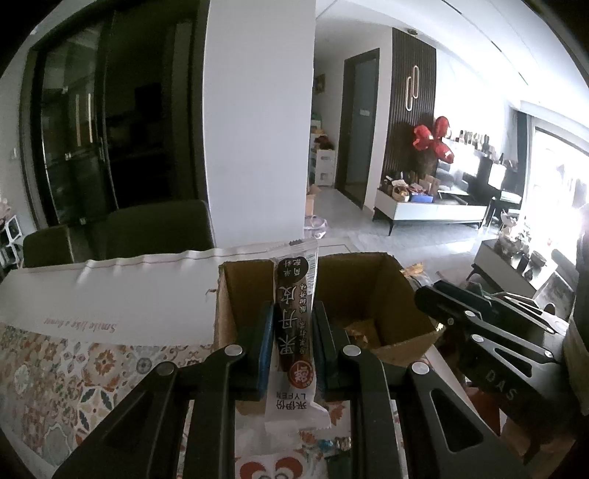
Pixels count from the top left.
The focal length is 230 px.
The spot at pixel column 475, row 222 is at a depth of 2.54 m.
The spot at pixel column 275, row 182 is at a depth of 1.30 m.
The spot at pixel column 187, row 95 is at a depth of 0.97 m.
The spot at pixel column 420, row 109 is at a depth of 1.86 m.
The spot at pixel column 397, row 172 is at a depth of 2.22 m.
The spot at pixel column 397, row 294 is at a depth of 0.29 m.
